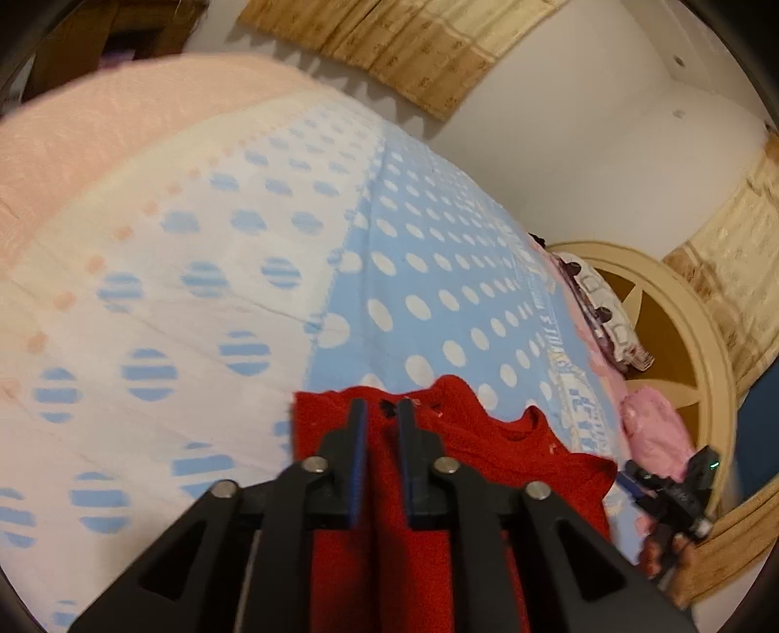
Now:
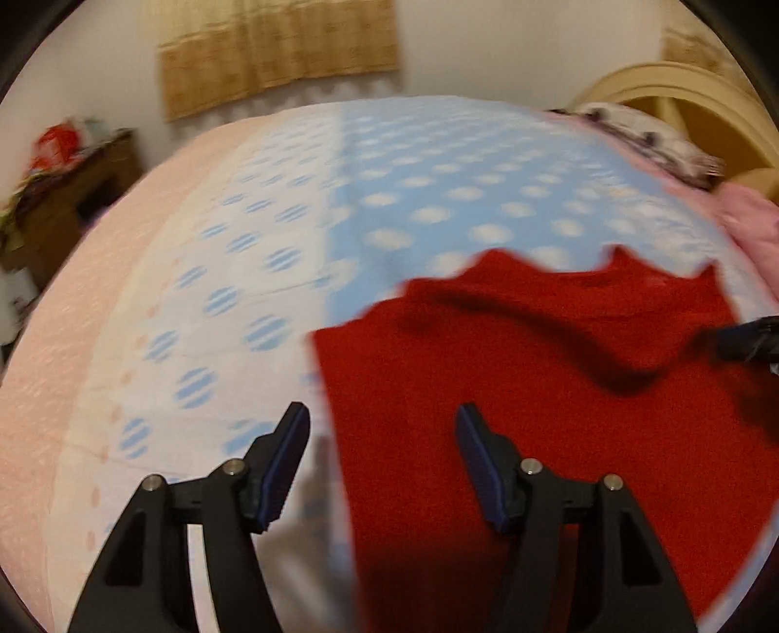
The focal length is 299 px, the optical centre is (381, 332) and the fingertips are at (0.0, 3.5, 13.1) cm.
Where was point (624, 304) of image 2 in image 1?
[525, 462]
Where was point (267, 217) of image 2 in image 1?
[281, 208]
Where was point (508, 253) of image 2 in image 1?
[467, 387]
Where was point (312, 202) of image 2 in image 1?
[327, 224]
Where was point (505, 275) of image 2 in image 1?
[458, 405]
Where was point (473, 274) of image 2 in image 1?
[437, 393]
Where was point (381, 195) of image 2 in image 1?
[387, 258]
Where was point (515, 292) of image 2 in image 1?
[460, 423]
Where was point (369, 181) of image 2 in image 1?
[382, 235]
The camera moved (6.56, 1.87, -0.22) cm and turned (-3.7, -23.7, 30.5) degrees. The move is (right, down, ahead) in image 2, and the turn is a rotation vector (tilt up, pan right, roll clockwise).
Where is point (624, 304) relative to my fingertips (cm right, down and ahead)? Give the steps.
Match in image 1: (525, 462)
Lens distortion: too large to triangulate
Depth by eye ≈ 13.7 cm
Right of the camera ≈ 14.9 cm
Down from the camera ≈ -1.7 cm
From the fingertips = (right, down, depth) - fingertips = (14.9, -1.7, 13.7) - (0.0, 3.5, 13.1) = (14.9, -5.2, 0.6) cm
Would closing now pinch that exact spot? no
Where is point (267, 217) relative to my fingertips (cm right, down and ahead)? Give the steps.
Match in image 1: (281, 208)
Lens distortion: large, but it has little effect on this depth
Without the rotation = (281, 208) rotated by (3.7, 23.7, -30.5) degrees = (352, 231)
Disparity in x = 352 - 267 = 85 px
Pixels from centre = 352 - 381 = -29 px
Depth = (focal length · move right - pixels from centre · move ahead) / disparity = (299 · 6.56 - (-29) · (-0.22)) / 85 = (1961.44 - 6.38) / 85 = 1955.06 / 85 = 23.0 cm
Right of the camera ≈ -9.7 cm
Down from the camera ≈ -9.9 cm
From the fingertips = (right, down, depth) - fingertips = (-9.7, -9.9, 23.0) - (0.0, 3.5, 13.1) = (-9.7, -13.4, 9.9) cm
Would closing now pinch that exact spot? no
